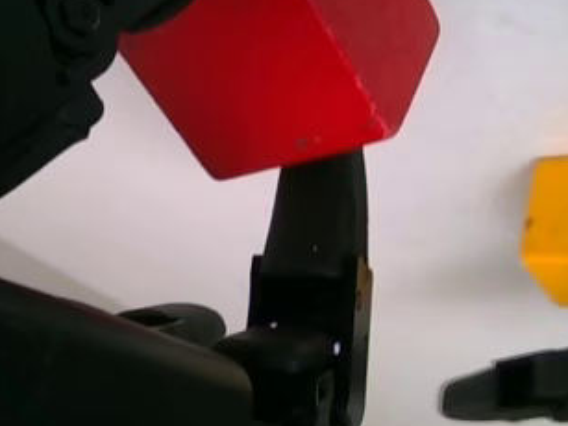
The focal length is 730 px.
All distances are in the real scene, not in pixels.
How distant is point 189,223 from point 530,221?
0.25 meters

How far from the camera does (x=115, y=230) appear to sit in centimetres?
54.3

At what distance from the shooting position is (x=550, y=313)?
1.495 feet

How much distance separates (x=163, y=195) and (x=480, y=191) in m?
0.20

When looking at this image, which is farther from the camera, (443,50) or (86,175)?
(86,175)

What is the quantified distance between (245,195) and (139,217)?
0.364 ft

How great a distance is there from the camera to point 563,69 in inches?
10.38

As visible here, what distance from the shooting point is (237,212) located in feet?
1.49

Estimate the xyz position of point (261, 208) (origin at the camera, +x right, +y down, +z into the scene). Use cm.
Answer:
(-1.4, -0.3, 43.9)

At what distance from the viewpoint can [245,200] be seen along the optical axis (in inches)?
17.17

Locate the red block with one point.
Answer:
(295, 37)

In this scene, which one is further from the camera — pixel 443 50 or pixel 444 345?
pixel 444 345

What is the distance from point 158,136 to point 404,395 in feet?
1.44

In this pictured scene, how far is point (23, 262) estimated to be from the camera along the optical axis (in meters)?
0.70

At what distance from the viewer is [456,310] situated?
19.37 inches

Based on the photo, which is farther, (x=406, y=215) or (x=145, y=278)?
(x=145, y=278)

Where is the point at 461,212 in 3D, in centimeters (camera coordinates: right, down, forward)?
(8.6, -0.1, 37.4)

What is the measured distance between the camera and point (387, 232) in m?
0.42
